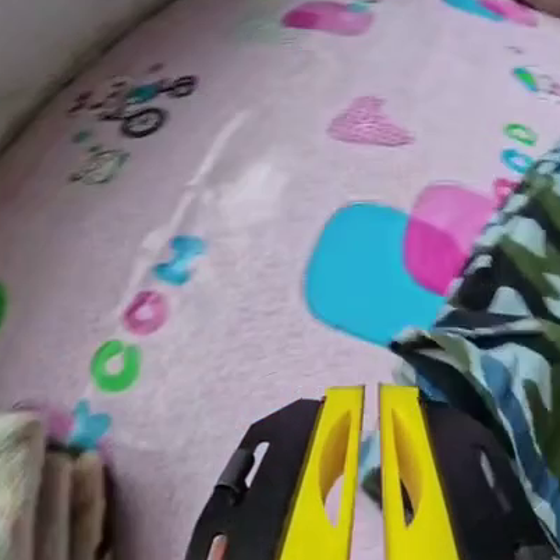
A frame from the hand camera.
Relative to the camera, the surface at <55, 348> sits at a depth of 328 millimetres.
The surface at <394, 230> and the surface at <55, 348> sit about 330 millimetres from each other.
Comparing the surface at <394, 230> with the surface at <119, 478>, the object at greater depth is the surface at <394, 230>.
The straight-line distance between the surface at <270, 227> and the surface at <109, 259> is 157 millimetres.
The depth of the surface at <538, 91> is 510 millimetres.
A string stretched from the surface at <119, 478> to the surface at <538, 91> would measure 733 millimetres.
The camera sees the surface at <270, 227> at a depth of 373 millimetres.
